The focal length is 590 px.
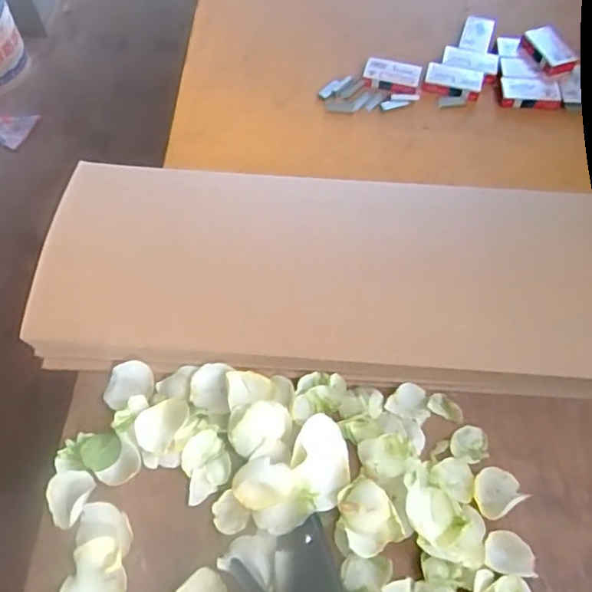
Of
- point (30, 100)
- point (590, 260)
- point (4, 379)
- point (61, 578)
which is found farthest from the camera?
point (30, 100)

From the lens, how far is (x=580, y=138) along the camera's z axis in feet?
2.335

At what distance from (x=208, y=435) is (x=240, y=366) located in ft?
0.223

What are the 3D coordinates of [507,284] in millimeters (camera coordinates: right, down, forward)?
(197, -11, 552)

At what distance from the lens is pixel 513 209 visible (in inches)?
23.47

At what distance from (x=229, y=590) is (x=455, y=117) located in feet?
1.935

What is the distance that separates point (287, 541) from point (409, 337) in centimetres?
19.7

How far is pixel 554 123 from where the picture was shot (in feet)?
2.393

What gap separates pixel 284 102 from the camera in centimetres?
73.3

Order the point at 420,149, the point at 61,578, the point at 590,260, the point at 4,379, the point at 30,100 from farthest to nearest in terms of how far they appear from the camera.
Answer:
the point at 30,100, the point at 4,379, the point at 420,149, the point at 590,260, the point at 61,578

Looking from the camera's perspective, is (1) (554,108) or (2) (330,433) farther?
(1) (554,108)

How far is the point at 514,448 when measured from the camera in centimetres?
52.5

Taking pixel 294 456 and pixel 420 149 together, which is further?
pixel 420 149

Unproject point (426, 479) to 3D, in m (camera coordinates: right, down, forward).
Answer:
(0.112, 0.157, 0.507)

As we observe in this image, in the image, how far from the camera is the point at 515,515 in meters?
0.491

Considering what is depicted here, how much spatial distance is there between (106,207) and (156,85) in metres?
1.312

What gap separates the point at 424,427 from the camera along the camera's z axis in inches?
20.95

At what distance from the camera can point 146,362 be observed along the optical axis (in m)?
0.539

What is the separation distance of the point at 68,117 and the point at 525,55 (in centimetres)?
136.4

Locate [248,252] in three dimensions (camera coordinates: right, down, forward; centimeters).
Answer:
(-4.6, -4.2, 57.2)

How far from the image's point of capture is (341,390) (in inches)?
21.19

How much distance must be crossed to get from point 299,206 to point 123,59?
1493mm

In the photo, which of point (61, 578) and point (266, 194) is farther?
point (266, 194)
